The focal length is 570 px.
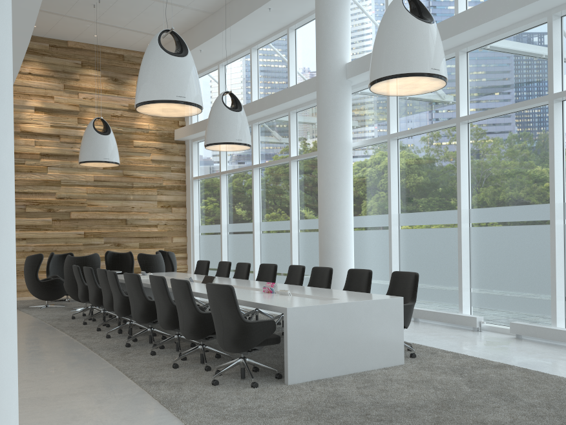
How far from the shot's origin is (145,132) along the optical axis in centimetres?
1635

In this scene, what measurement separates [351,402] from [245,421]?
97 centimetres

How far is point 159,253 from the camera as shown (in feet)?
40.0

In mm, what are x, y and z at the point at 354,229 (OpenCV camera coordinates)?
(1403, 333, 11260)

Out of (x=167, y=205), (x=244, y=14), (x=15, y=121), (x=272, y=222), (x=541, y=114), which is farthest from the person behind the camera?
(x=167, y=205)

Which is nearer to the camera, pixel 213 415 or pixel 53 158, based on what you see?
pixel 213 415

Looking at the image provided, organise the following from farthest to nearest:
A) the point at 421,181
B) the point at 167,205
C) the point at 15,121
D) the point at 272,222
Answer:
the point at 167,205, the point at 15,121, the point at 272,222, the point at 421,181

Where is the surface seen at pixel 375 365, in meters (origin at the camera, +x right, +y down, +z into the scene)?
(0.96, 1.59, 5.90)

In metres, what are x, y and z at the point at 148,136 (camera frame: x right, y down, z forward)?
(-3.81, -2.14, 16.38)

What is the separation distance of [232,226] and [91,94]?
206 inches

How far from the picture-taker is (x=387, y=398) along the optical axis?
481cm

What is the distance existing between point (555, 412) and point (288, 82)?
389 inches

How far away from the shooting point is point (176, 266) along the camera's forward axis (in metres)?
13.4

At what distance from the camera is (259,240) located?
14.2 metres

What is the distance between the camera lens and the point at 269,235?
13843mm

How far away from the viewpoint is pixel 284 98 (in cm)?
1241

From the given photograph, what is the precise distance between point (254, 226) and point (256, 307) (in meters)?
8.31

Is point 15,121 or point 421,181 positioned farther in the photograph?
point 15,121

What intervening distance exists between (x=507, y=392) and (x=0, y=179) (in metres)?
4.32

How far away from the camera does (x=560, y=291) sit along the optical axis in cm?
738

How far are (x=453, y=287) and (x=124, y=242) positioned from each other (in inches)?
388

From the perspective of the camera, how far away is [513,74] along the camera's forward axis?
26.9ft

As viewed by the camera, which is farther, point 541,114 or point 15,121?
point 15,121
